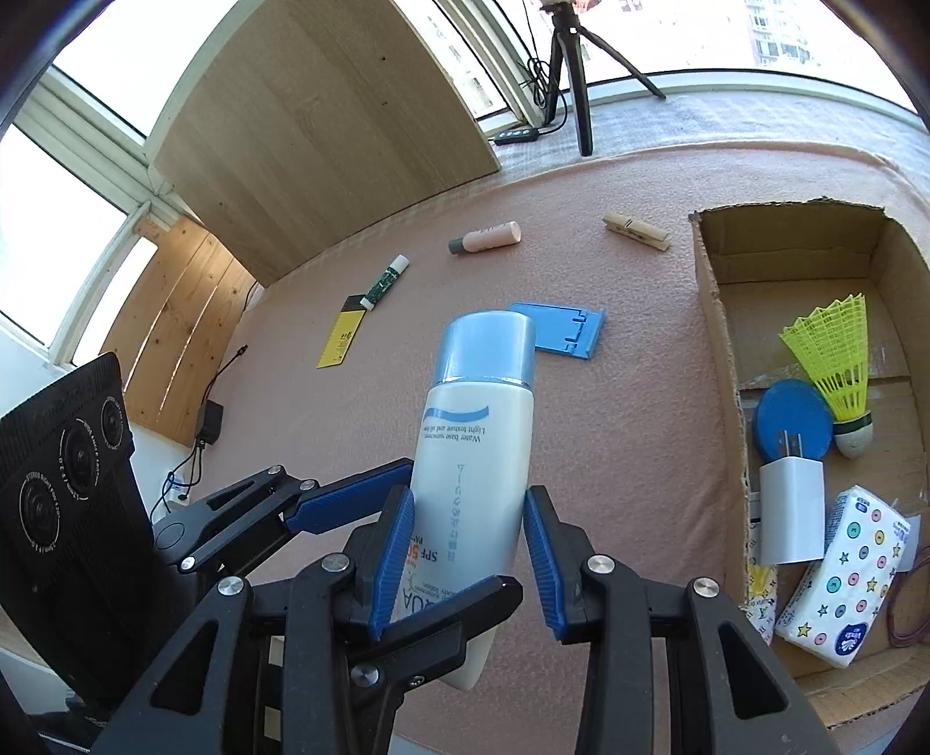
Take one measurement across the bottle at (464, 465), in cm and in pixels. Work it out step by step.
True size ~ 3.9 cm
Opposite edges: (414, 459), (527, 473)
Apparent size = sqrt((527 - 414)**2 + (473 - 459)**2) = 114 px
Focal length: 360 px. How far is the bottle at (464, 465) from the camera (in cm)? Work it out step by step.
Depth = focal length * true size / apparent size = 360 * 3.9 / 114 = 12.3 cm
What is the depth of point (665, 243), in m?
0.22
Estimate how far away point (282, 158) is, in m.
0.39
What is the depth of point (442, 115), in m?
0.33
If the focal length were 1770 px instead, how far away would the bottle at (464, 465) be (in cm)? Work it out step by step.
Depth = focal length * true size / apparent size = 1770 * 3.9 / 114 = 60.6 cm
